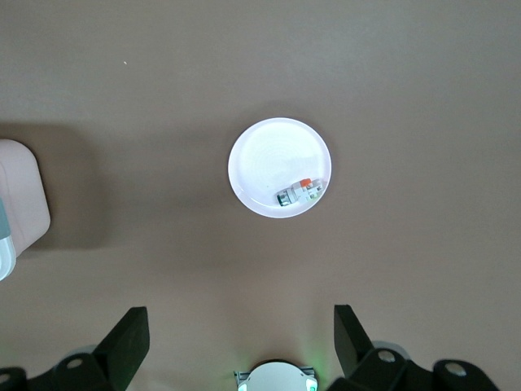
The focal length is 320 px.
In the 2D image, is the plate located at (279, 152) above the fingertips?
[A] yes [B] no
[A] yes

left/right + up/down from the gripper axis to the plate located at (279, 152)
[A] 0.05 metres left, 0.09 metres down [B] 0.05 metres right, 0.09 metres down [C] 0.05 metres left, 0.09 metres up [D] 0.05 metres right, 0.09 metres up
[D] 0.05 metres right, 0.09 metres up

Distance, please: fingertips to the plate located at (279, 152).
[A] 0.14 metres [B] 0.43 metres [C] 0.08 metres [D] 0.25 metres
[B] 0.43 metres

